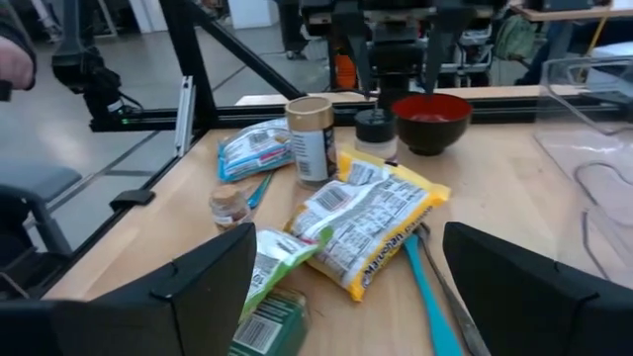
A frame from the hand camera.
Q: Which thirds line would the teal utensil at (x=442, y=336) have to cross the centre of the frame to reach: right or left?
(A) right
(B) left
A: (B) left
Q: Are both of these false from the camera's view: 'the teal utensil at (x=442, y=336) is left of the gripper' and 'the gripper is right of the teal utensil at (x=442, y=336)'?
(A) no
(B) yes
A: (B) yes
